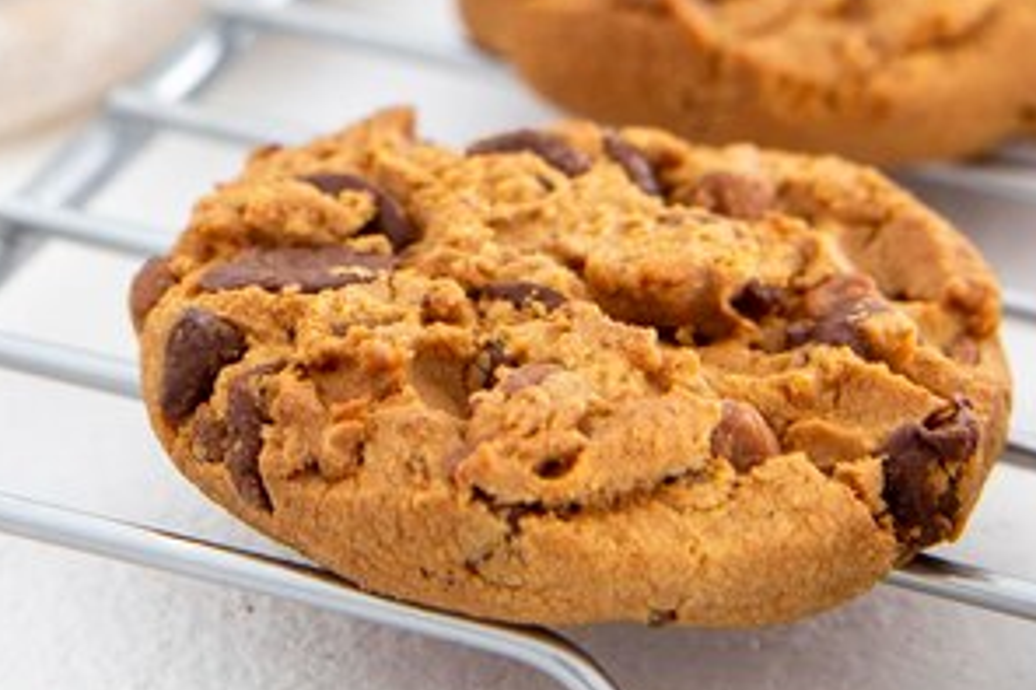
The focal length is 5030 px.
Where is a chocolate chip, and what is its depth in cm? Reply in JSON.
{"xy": [295, 271], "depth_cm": 37.5}
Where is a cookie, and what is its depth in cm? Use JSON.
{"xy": [575, 373], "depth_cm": 36.2}
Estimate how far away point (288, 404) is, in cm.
35.9
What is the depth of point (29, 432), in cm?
39.3
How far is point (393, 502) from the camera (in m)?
0.353
